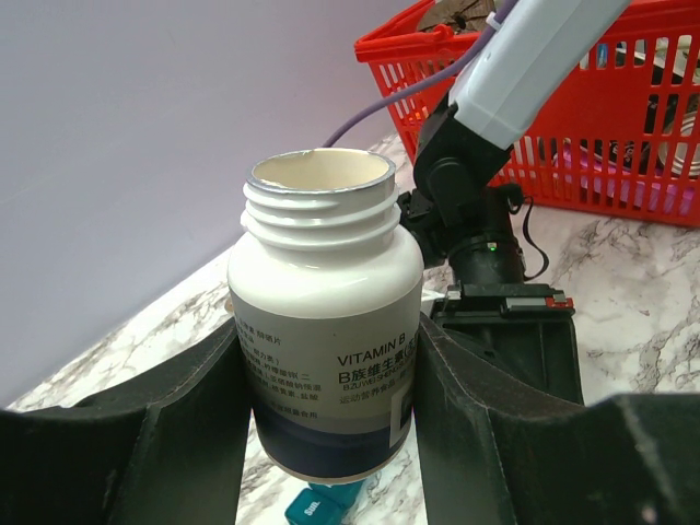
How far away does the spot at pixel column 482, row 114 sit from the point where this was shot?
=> 29.7 cm
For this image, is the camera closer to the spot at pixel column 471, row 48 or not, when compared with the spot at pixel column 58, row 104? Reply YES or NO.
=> YES
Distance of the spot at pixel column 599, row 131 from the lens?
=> 44.3 cm
